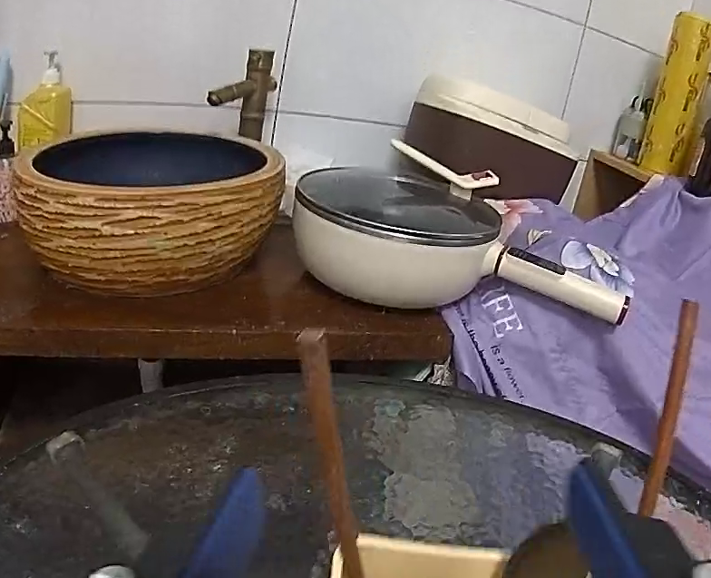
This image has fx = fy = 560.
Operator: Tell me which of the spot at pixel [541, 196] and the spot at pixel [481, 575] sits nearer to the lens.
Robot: spot at pixel [481, 575]
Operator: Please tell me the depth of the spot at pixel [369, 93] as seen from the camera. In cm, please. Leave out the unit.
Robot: 100.6
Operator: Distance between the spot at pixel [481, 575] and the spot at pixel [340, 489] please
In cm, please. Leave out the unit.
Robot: 7.8
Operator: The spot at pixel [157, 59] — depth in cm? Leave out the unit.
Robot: 88.4
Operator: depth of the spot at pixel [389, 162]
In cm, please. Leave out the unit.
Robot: 107.5
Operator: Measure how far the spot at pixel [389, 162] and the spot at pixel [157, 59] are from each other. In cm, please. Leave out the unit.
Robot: 48.9
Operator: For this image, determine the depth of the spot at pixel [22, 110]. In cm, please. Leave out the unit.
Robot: 78.8
